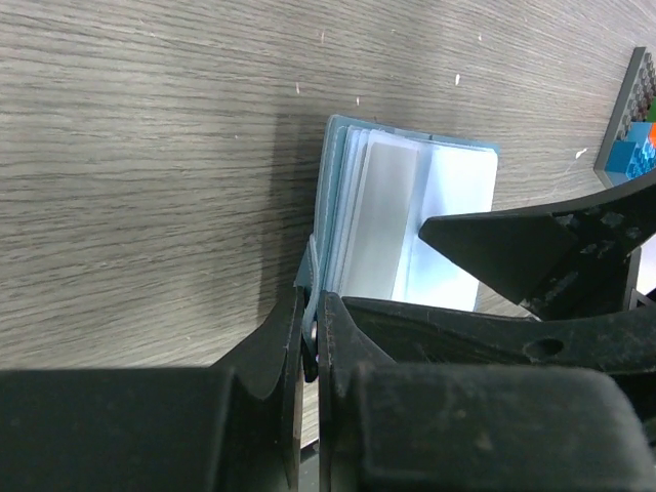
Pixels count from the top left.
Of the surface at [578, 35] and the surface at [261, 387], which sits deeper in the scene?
surface at [578, 35]

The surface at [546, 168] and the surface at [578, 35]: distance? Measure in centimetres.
10.2

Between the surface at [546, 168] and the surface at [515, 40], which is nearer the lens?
surface at [515, 40]

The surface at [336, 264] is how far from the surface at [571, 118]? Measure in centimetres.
30.4

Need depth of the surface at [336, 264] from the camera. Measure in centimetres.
17.6

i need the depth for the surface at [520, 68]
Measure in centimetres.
29.0

